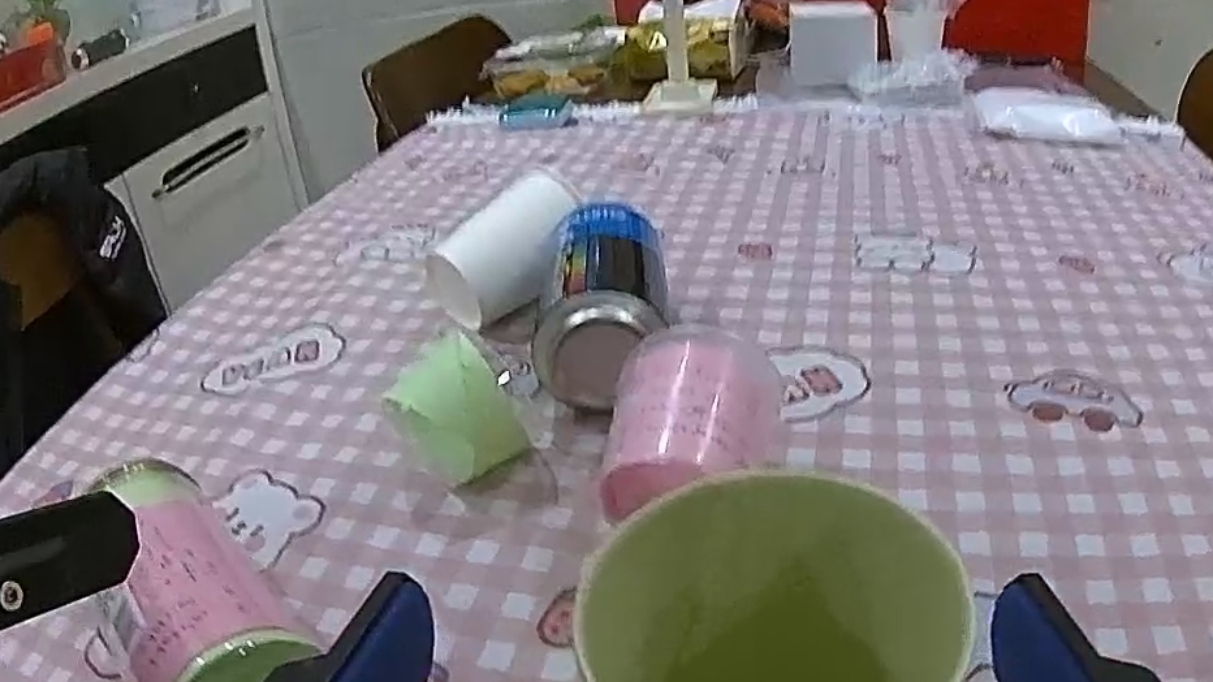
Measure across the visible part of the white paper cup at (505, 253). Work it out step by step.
True size ≈ 10.4 cm
Edge pixels: (444, 311), (575, 190)
Size in pixels = √((575 − 444)² + (311 − 190)²) = 178 px
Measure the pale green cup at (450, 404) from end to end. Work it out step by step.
True size ≈ 5.9 cm
Edge pixels: (418, 355), (493, 469)
Size in pixels = √((493 − 418)² + (469 − 355)²) = 136 px
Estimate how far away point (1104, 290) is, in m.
0.453
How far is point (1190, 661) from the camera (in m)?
0.235
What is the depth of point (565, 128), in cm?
78.1
